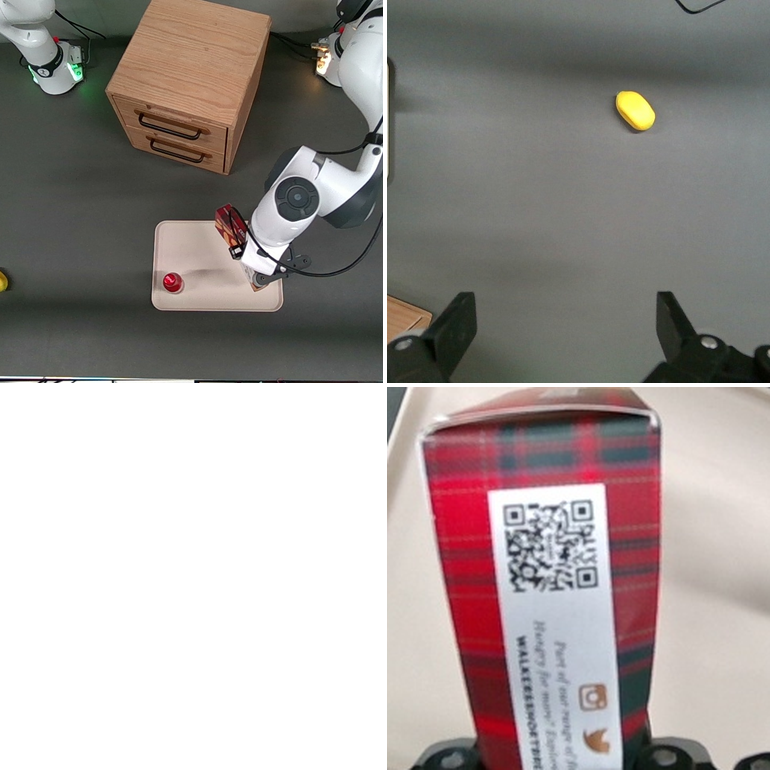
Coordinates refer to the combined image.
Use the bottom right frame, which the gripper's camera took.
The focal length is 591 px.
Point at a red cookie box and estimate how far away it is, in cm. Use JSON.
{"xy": [554, 614], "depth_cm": 9.8}
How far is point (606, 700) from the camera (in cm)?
10.4
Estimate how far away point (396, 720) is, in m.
0.329
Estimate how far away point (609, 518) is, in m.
0.093
